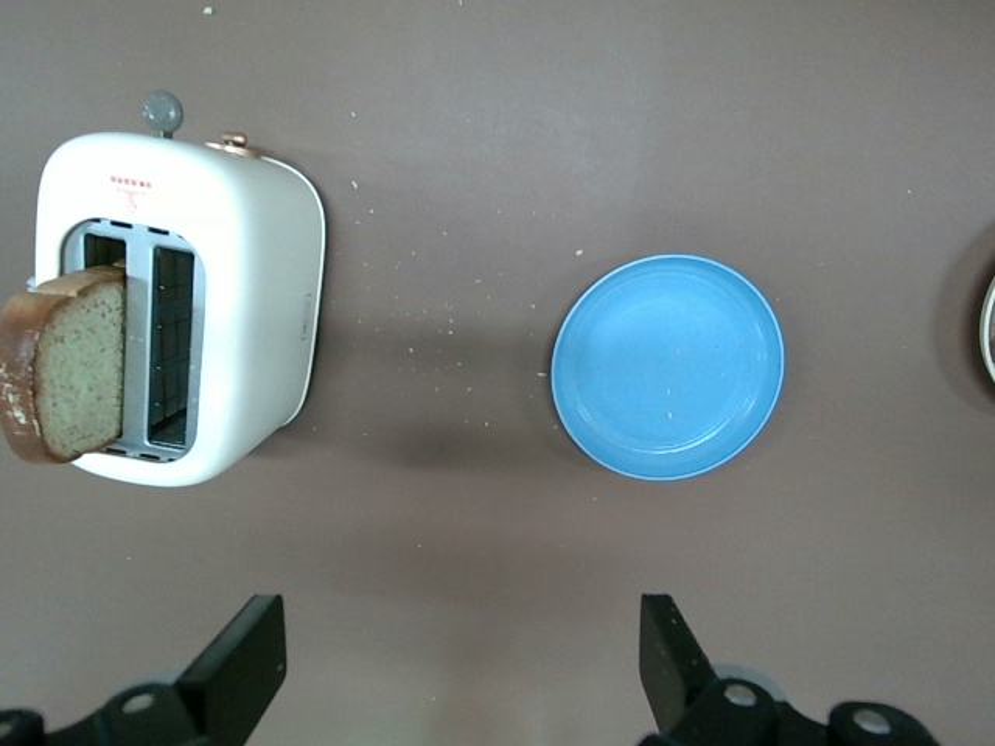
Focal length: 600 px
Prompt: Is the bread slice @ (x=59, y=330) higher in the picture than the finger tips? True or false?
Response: True.

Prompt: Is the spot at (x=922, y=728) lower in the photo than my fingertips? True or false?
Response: True.

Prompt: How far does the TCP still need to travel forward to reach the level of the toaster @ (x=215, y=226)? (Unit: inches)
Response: The toaster @ (x=215, y=226) is 8.0 inches ahead.

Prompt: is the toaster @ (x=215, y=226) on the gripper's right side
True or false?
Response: false

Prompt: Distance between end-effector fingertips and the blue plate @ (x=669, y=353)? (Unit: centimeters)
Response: Around 40.4 centimeters, I'd say.

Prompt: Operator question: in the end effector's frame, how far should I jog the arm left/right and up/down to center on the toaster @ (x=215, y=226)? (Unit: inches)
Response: To center the toaster @ (x=215, y=226) on the tool axis, the gripper moves 6.3 inches left and 5.4 inches up.

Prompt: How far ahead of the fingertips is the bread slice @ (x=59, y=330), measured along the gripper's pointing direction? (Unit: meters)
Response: About 0.160 meters along the axis.

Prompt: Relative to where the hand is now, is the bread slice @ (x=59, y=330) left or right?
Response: Hmm, left.

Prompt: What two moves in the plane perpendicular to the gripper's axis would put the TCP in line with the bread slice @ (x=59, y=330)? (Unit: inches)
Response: It's 8.9 inches left and 2.9 inches up in the gripper's frame.

